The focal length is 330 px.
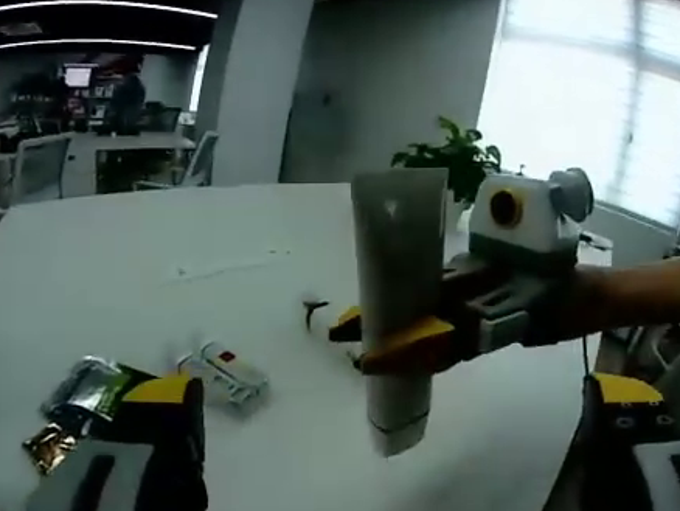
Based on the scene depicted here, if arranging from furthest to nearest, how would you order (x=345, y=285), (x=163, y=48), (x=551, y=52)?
(x=163, y=48)
(x=551, y=52)
(x=345, y=285)

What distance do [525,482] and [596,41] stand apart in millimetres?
2736

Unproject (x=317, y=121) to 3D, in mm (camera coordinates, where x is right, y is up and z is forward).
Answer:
(-299, 1544, 3620)

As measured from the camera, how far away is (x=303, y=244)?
0.740m

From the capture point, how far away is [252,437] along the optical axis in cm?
27.3

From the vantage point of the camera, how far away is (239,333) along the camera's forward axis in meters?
0.416

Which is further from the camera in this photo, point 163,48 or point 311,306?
point 163,48

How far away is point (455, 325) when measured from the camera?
17.6cm

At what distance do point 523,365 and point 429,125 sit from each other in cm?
263.2

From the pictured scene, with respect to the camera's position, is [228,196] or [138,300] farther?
[228,196]

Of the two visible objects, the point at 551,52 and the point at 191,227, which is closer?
the point at 191,227

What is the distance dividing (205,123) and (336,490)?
3.179 meters

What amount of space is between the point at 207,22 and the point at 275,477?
642.3 cm

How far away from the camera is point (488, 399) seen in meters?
0.344

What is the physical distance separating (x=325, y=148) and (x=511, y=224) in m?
3.604

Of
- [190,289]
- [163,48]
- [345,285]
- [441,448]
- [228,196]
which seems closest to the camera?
[441,448]

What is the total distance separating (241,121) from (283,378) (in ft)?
9.345

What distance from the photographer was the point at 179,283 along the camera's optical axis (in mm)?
499

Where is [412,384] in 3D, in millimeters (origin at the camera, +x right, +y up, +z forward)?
(38, -73, 172)

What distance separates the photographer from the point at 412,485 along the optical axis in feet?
0.779

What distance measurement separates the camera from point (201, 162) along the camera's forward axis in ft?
6.011

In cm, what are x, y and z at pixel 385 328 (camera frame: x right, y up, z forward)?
(2.2, -3.7, 16.1)

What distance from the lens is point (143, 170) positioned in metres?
3.020
